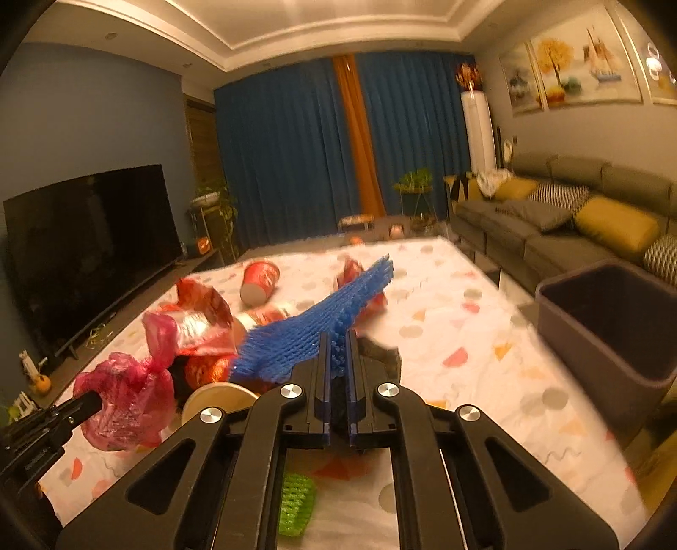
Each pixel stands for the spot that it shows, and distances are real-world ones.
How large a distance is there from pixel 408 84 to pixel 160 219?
3.15 m

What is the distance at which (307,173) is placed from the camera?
10.120 feet

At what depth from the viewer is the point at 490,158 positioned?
8.365 ft

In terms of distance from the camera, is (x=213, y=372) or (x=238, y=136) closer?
(x=213, y=372)

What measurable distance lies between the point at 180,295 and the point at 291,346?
18.4cm

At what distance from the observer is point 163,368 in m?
0.16

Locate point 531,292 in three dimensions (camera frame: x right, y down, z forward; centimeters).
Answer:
(117.9, 9.4, 126.2)

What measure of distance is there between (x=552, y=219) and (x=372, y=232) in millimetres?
1254

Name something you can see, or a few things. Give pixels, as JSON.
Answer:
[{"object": "pink bag", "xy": [127, 402]}, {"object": "green foam net", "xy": [298, 504]}, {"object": "dark grey bin", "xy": [609, 326]}, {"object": "blue foam net sleeve", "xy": [313, 326]}]

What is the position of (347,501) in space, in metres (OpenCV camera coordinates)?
(0.008, 0.168, 0.141)

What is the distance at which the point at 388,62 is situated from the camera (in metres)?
2.46

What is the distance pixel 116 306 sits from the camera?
47.21 inches

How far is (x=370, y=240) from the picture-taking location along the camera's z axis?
57.01 inches

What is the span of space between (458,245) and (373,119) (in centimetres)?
238.6

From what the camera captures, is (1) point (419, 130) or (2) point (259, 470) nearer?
(2) point (259, 470)

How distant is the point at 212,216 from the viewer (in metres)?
2.21

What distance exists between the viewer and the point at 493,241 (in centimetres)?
171.1

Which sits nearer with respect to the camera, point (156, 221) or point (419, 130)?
point (156, 221)
